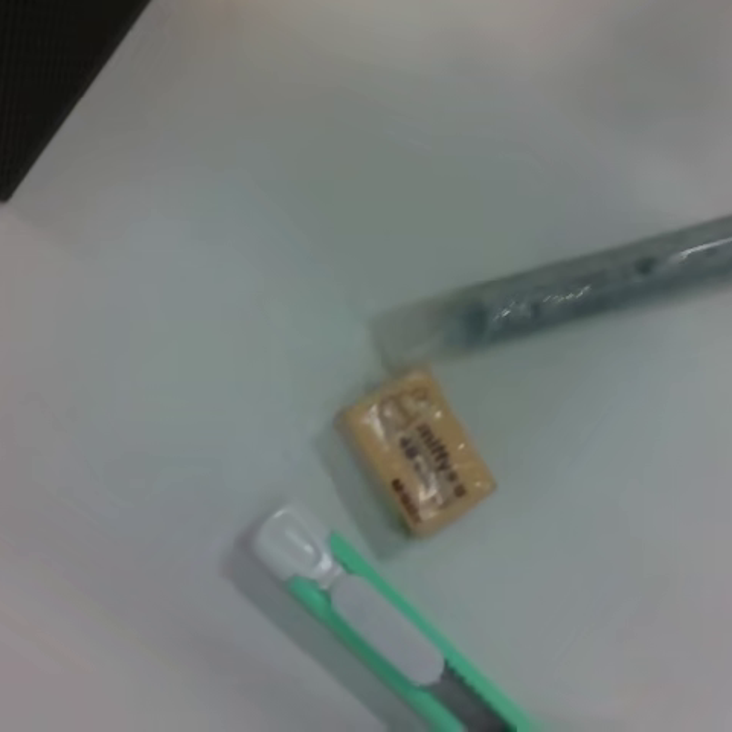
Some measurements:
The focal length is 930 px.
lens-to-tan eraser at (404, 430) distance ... 20.0 centimetres
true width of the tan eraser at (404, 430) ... 2.1 centimetres
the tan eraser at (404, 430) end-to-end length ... 3.2 centimetres
